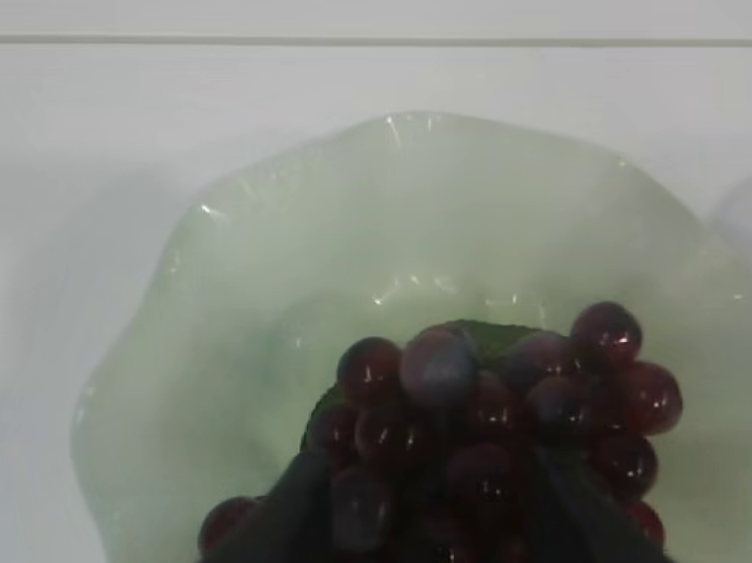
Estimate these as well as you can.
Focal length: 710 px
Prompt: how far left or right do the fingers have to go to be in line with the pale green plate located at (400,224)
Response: left by 0.010 m

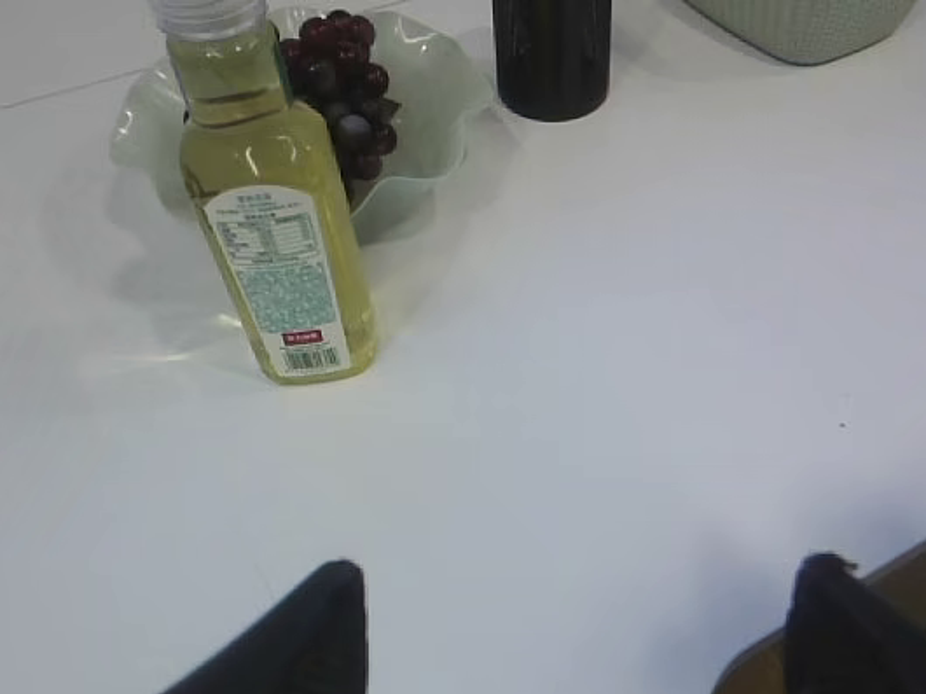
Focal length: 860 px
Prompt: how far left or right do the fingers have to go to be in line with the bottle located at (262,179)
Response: left by 0.125 m

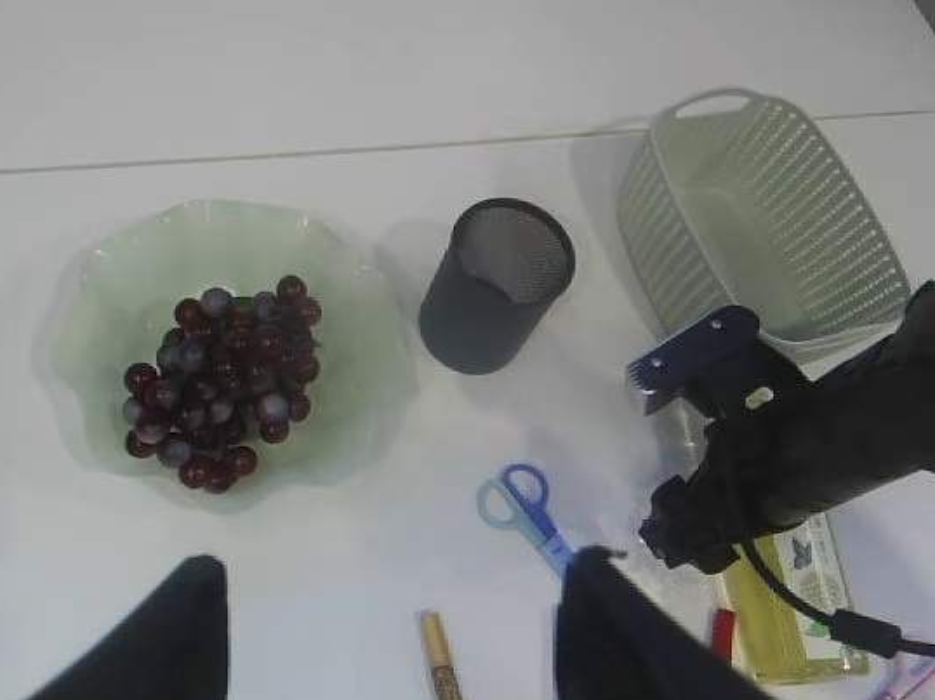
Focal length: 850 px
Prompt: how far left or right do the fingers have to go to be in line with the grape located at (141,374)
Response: left by 0.141 m

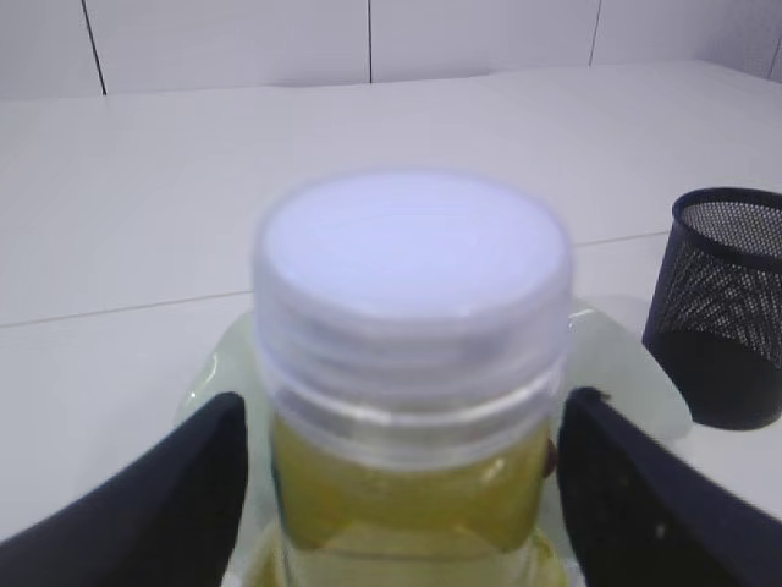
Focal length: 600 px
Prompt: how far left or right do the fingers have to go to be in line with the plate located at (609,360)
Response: right by 0.105 m

